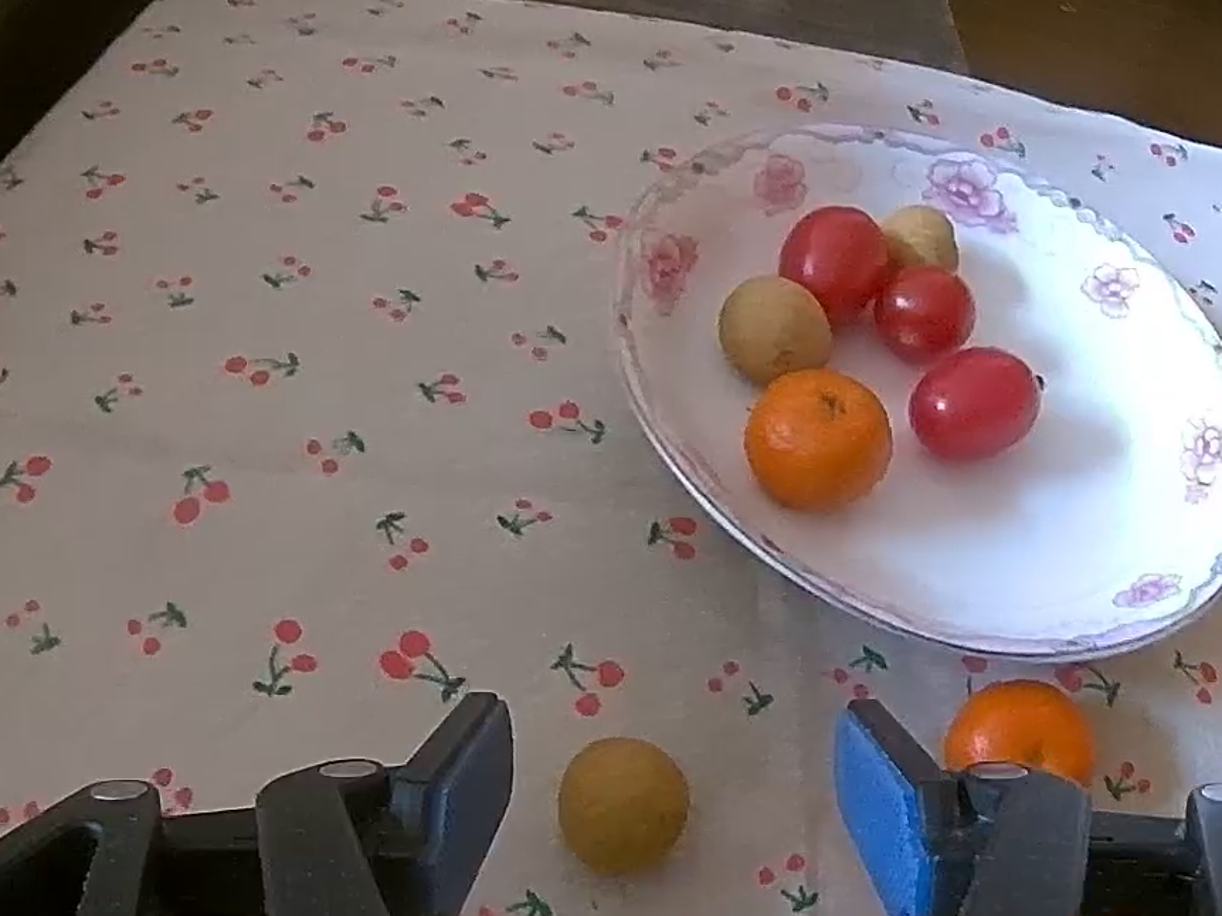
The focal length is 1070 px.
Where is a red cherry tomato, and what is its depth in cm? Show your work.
Position in the image: (978, 399)
Opposite edges: (951, 355), (999, 451)
Apparent span = sqrt((999 - 951)^2 + (451 - 355)^2) = 107 px
Actual span ≈ 2.8 cm
Distance from the camera = focal length * actual span / apparent span = 1070 * 2.8 / 107 = 28.0 cm
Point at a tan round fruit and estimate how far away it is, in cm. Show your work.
Position in the image: (624, 803)
Opposite edges: (623, 738), (623, 874)
Apparent span = 874 - 738 = 136 px
Actual span ≈ 2.7 cm
Distance from the camera = focal length * actual span / apparent span = 1070 * 2.7 / 136 = 21.2 cm
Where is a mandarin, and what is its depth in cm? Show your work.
Position in the image: (821, 444)
Opposite edges: (744, 440), (892, 440)
Apparent span = 892 - 744 = 148 px
Actual span ≈ 3.5 cm
Distance from the camera = focal length * actual span / apparent span = 1070 * 3.5 / 148 = 25.3 cm
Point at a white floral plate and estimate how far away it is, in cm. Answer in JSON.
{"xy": [1096, 533], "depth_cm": 27.1}
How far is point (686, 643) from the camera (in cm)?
24.1
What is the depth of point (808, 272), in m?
0.285
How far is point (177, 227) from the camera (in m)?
0.286
